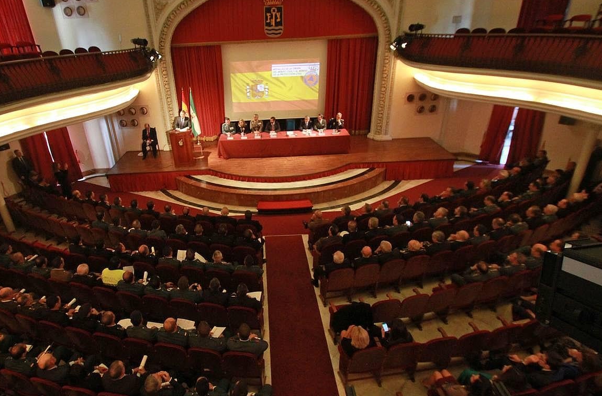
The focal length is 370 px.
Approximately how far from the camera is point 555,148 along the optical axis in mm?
10289

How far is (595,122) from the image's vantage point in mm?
6986

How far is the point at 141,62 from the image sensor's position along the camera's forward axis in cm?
1001

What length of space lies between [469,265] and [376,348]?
3001mm

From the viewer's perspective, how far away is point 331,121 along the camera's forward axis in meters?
11.5

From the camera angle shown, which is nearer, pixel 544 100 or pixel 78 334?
pixel 78 334

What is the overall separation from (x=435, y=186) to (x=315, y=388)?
7.49 m

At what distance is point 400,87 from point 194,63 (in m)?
6.66

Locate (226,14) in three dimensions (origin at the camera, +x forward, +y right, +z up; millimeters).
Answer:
(11162, -2276, 5527)

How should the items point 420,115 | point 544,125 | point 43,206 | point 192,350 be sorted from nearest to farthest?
1. point 192,350
2. point 43,206
3. point 544,125
4. point 420,115

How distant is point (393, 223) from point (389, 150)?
16.3ft

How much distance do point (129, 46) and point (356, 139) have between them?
773 centimetres

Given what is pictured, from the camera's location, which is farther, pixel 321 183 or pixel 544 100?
pixel 321 183

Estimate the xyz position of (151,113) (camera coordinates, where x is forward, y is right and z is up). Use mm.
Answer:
(11517, -4806, 2700)

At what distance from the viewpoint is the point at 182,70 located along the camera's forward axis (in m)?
11.9

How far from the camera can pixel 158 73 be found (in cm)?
1116

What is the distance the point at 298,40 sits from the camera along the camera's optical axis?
1171cm

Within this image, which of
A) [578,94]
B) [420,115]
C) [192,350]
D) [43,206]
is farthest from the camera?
[420,115]

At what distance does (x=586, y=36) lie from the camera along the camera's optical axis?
6625 mm

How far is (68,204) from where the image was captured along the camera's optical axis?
7957 millimetres

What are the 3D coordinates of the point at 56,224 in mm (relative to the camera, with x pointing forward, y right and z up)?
(7106, -4960, -545)

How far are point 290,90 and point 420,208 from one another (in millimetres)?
6945

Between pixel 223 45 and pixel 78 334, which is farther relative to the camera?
pixel 223 45
